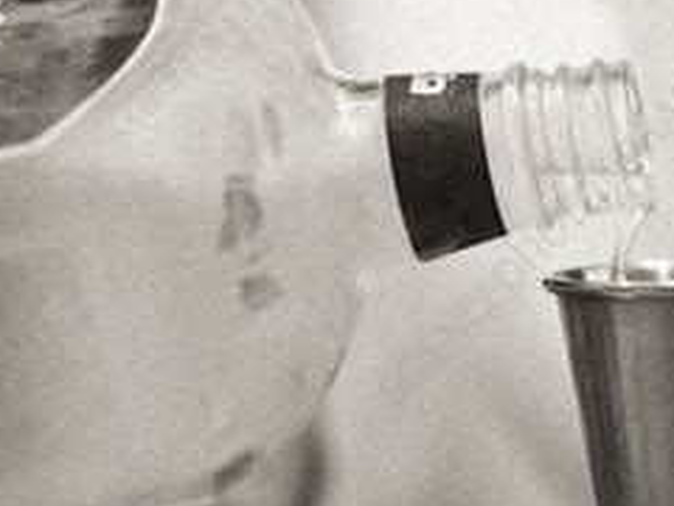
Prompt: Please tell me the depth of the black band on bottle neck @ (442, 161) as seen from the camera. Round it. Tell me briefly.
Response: It's roughly 72 cm from the lens.

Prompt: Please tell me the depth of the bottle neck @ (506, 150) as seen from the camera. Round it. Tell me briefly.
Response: It's roughly 72 cm from the lens.

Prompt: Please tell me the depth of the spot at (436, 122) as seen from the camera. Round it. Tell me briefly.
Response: It's roughly 72 cm from the lens.

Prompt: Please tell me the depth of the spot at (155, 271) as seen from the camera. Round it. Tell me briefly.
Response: It's roughly 75 cm from the lens.

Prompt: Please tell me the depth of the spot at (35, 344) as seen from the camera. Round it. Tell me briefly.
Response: It's roughly 74 cm from the lens.

